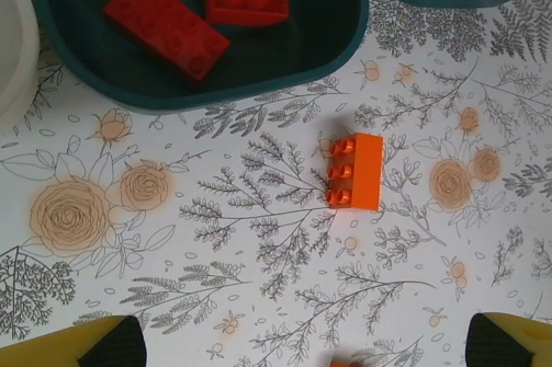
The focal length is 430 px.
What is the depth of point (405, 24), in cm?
32.7
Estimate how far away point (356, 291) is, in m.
0.291
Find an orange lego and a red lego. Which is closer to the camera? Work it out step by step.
Orange lego: pixel (357, 155), depth ≈ 26.5 cm
Red lego: pixel (155, 19), depth ≈ 23.6 cm
Depths: 23.6 < 26.5
Closer to the camera: red lego
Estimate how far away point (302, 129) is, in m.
0.288
